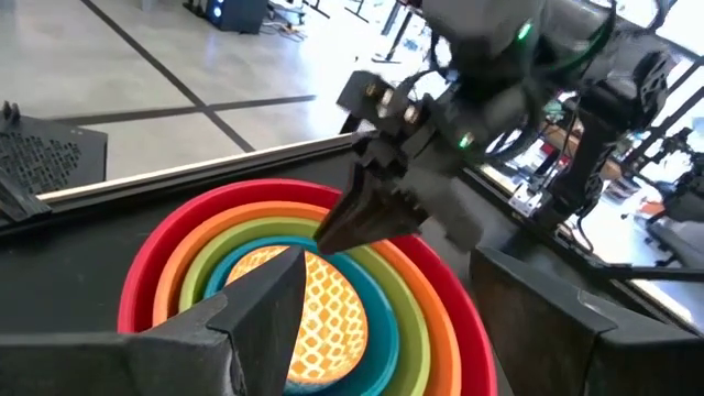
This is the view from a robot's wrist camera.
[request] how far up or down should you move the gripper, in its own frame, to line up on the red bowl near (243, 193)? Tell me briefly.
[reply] It's 0.040 meters down.
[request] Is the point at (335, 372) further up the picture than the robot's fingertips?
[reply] No.
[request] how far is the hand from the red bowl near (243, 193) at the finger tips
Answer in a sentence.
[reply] The Euclidean distance from the gripper fingertips to the red bowl near (243, 193) is 0.217 meters.
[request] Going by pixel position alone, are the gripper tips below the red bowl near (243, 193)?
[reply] Yes.
